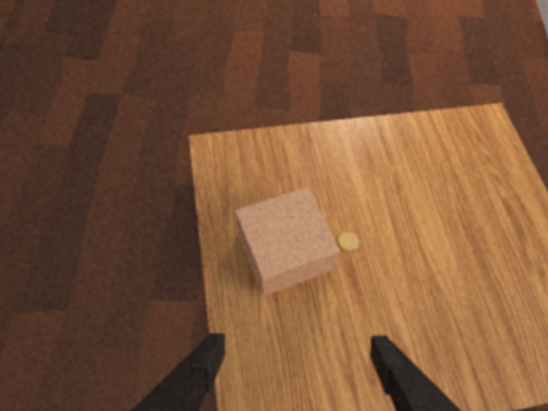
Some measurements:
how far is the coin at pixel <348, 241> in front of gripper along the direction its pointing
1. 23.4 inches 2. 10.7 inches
2

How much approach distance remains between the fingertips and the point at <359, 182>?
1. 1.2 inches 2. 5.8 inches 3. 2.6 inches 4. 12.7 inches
4

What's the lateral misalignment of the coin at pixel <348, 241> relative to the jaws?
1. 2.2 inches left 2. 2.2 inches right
2

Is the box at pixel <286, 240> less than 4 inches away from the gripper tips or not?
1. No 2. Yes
1

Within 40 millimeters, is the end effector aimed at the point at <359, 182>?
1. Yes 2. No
2

